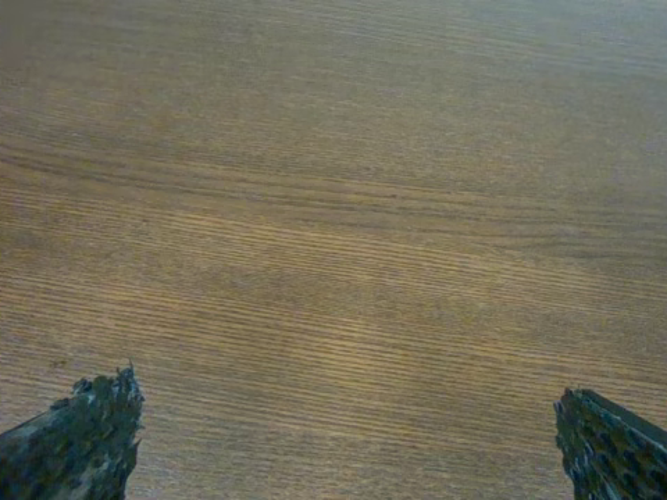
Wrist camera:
Question: Distance of the surface at (510, 340) from the lens?
Answer: Approx. 199 millimetres

Question: Distance of the surface at (537, 234) from the lens?
Answer: Approx. 232 millimetres

Question: Distance of the surface at (134, 90) from the lens?
Answer: Approx. 284 millimetres

Question: Distance of the surface at (104, 354) from the lens?
Answer: Approx. 192 millimetres

Question: Distance of the surface at (592, 134) from the lens?
Answer: Approx. 278 millimetres

Question: Distance of the surface at (439, 102) from the lens?
Answer: Approx. 289 millimetres

Question: What depth would a depth sensor at the camera report for the surface at (2, 109)?
Answer: Approx. 272 millimetres

Question: Please determine how far apart the surface at (104, 354) and the surface at (439, 102) are.
Answer: Approx. 236 millimetres

